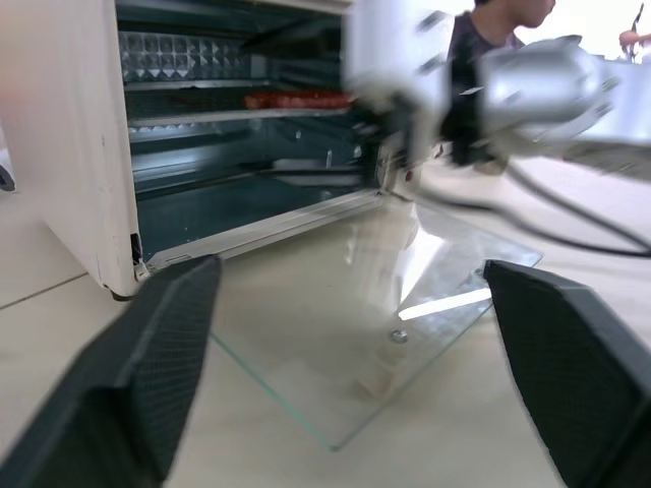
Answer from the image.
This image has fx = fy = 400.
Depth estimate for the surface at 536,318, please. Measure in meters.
0.079 m.
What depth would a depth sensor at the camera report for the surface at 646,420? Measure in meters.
0.056 m.
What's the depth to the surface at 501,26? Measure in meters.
0.932 m.
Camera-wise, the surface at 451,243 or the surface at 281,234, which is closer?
The surface at 281,234.
